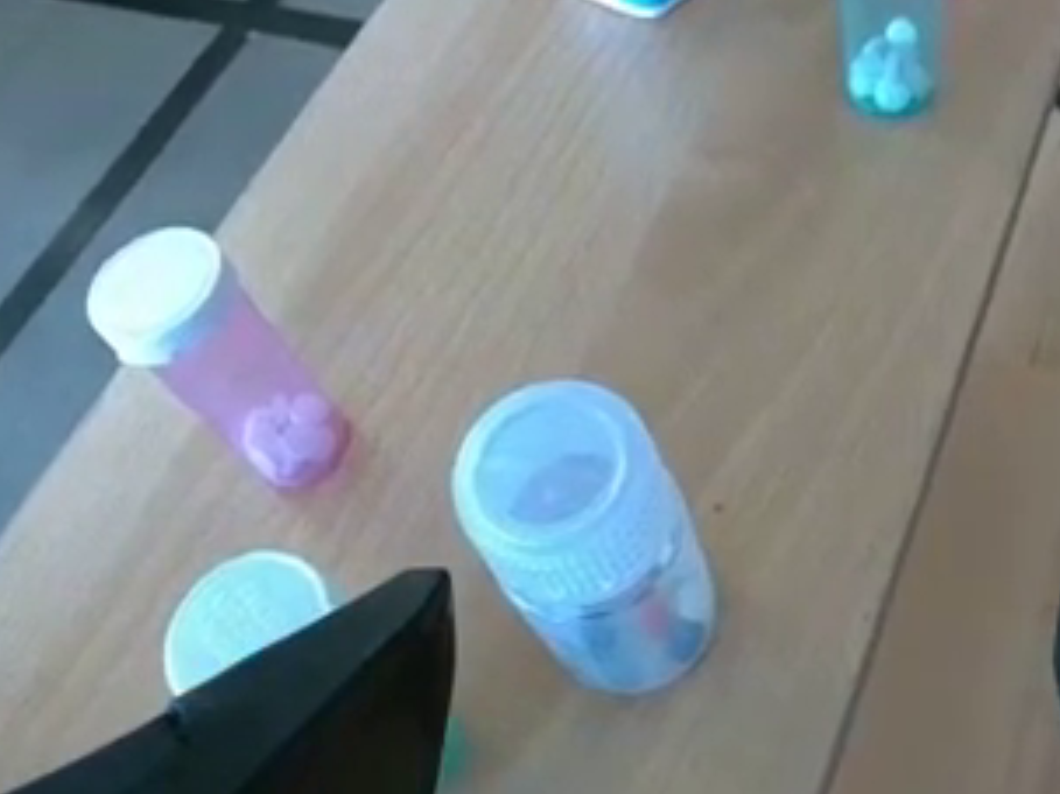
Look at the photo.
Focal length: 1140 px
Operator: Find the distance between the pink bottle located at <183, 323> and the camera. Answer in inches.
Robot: Its depth is about 7.9 in.
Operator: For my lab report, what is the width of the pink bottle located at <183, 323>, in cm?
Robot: 2.2 cm
